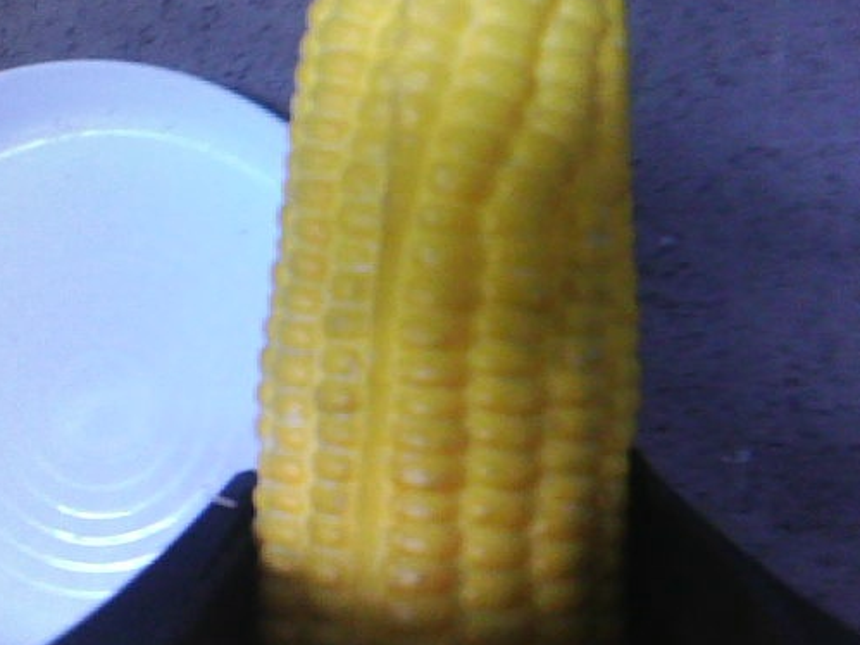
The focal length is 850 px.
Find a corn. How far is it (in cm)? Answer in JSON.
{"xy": [448, 394], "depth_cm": 8.9}
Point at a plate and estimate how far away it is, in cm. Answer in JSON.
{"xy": [80, 209], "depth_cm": 24.0}
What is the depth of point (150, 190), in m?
0.239
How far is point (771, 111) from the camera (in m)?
0.238
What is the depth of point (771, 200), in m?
0.233
